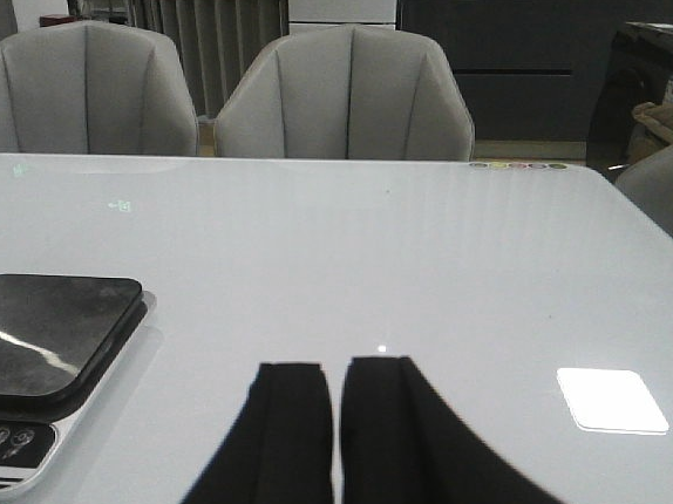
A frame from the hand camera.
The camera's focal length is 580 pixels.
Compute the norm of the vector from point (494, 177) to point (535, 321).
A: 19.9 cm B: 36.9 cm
B: 36.9 cm

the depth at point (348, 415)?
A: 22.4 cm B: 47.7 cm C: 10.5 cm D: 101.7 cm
C: 10.5 cm

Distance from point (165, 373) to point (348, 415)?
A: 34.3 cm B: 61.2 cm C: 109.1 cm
A: 34.3 cm

